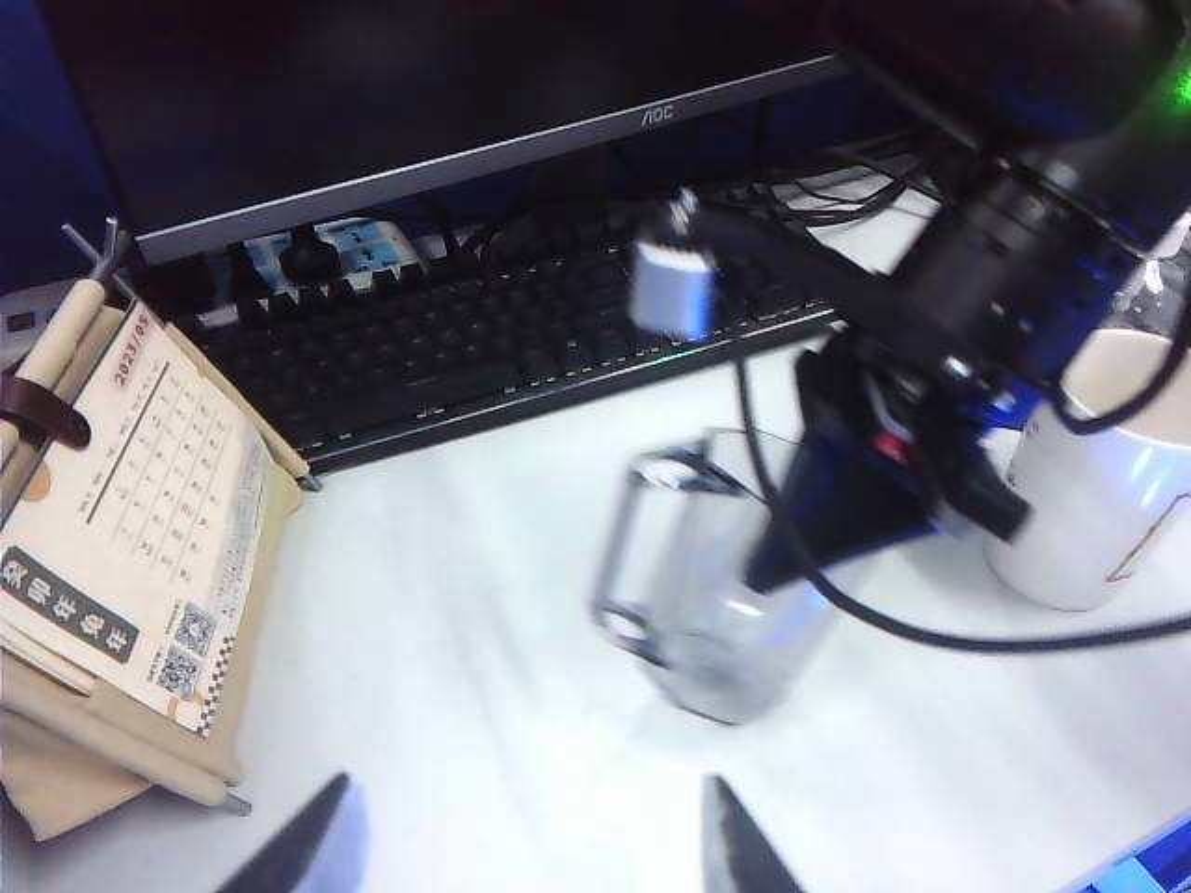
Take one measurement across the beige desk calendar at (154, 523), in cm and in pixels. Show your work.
Real size ≈ 20.4 cm
Endpoints: (154, 317), (154, 782)
Apparent size = 782 − 317 = 465 px
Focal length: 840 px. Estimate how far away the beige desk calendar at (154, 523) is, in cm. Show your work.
Depth = focal length × real size ÷ apparent size = 840 × 20.4 ÷ 465 = 36.9 cm
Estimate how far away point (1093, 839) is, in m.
0.351
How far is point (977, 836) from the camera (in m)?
0.351
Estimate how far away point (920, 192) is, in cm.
75.6
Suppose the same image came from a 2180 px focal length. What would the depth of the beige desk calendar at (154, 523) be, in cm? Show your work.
Depth = focal length × real size ÷ apparent size = 2180 × 20.4 ÷ 465 = 95.6 cm
